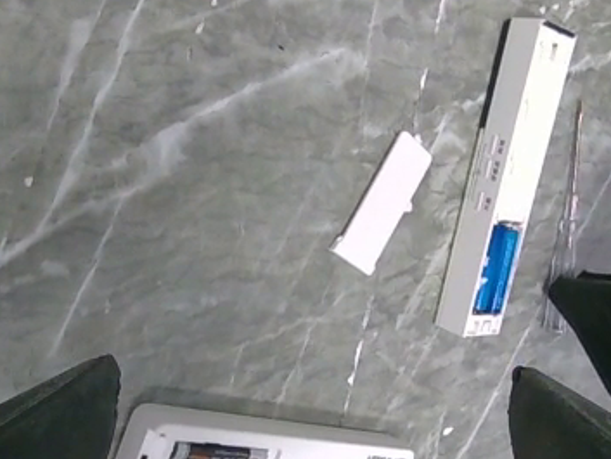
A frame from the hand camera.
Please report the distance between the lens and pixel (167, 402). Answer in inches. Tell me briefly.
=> About 10.2 inches from the camera.
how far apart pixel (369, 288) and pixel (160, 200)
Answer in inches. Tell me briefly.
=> roughly 4.4 inches
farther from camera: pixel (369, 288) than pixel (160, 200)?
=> yes
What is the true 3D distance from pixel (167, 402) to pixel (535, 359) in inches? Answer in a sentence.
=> I'd say 9.8 inches.
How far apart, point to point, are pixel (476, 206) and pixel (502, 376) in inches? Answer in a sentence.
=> I'd say 4.9 inches.
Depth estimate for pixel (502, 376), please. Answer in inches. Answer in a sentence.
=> Its depth is about 15.5 inches.
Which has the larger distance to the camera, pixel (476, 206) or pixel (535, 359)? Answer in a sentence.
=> Pixel (535, 359) sits farther back.
